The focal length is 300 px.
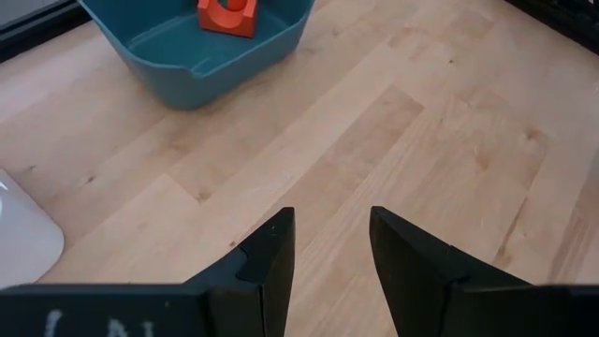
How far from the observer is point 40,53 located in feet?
1.027

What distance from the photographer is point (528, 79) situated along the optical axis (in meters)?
0.395

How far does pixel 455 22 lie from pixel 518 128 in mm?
179

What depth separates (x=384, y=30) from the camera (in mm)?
399

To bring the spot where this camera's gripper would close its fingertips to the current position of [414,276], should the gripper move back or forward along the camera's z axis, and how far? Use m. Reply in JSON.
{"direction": "back", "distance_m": 0.038}

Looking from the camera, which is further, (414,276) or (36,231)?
(36,231)

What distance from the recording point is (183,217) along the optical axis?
0.260m

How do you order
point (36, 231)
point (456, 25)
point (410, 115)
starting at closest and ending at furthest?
point (36, 231) < point (410, 115) < point (456, 25)

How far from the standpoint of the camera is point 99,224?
249mm

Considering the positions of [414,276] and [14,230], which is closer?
[414,276]

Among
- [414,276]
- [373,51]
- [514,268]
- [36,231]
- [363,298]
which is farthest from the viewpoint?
[373,51]

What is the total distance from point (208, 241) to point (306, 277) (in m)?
0.088

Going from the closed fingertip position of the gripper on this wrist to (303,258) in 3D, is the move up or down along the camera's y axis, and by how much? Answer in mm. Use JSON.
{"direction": "down", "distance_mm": 55}

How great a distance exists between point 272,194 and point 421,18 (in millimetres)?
335

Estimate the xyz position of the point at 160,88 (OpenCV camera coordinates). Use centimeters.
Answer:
(-12.5, -7.3, 26.6)

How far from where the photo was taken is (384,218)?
0.092 metres

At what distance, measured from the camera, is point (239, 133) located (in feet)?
0.997

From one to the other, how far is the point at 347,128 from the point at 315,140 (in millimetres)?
39

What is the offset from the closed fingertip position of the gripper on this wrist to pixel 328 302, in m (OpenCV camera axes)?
(0.012, 0.088, 0.137)

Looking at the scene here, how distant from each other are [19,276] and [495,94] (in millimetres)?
496

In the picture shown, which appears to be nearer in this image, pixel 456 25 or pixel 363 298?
pixel 363 298

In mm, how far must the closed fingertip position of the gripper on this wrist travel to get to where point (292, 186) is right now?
178

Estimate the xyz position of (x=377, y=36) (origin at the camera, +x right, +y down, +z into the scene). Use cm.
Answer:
(9.8, -17.6, 39.3)

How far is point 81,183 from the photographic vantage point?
262 mm

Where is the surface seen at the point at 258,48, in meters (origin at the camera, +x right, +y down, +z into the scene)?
(-0.041, -0.118, 0.290)

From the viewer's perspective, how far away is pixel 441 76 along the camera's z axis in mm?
377

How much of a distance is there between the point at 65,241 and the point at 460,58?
47.4 centimetres
